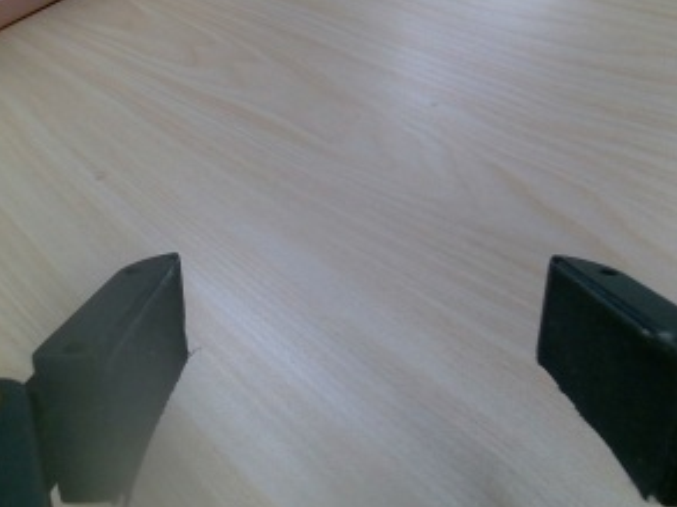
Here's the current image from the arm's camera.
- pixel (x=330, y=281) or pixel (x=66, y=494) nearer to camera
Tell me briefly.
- Going with pixel (x=66, y=494).
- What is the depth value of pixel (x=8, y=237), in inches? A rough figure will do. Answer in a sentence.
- The camera is 9 in from pixel (x=8, y=237).
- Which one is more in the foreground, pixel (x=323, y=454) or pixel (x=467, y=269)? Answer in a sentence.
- Pretty sure it's pixel (x=323, y=454).
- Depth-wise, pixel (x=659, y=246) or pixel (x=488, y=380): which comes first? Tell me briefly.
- Closer: pixel (x=488, y=380)
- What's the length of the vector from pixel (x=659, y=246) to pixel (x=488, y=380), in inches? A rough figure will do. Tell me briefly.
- 3 in
